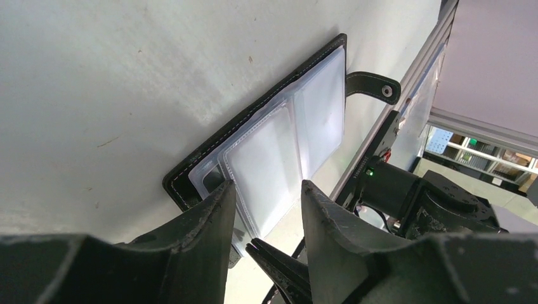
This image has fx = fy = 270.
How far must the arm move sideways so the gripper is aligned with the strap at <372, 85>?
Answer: Right by 8.6 cm.
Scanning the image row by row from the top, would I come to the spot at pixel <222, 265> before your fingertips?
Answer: No.
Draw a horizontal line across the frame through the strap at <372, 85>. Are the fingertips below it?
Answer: Yes.
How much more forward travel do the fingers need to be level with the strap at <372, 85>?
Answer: 10.4 cm.
